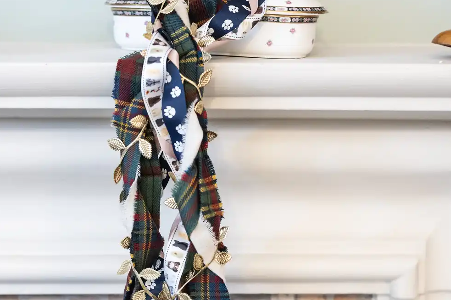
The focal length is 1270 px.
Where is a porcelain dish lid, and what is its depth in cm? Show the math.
Position in the image: (294, 5)
Endpoints: (265, 2), (325, 8)
Size in the image = √((325 - 265)² + (8 - 2)²) = 60 px
Real size ≈ 9.8 cm
Depth = focal length × real size / size in the image = 1270 × 9.8 / 60 = 207.4 cm
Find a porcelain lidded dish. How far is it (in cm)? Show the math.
Position in the image: (278, 30)
Endpoints: (211, 53), (324, 8)
Size in the image = √((324 - 211)² + (53 - 8)²) = 122 px
Real size ≈ 19.9 cm
Depth = focal length × real size / size in the image = 1270 × 19.9 / 122 = 207.2 cm
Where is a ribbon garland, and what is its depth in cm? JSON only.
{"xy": [177, 286], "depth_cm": 199.9}
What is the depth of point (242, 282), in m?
2.25
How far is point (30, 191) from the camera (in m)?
2.17
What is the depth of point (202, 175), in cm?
198.3
